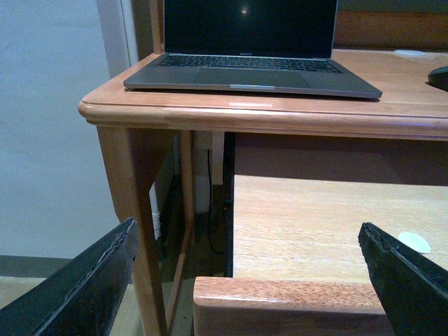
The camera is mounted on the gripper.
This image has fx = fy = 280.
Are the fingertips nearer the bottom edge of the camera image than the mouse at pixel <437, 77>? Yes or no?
Yes.
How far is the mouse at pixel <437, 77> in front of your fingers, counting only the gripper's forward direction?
About 13.0 inches.
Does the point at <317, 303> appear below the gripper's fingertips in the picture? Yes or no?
Yes.
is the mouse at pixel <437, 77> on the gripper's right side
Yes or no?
Yes.
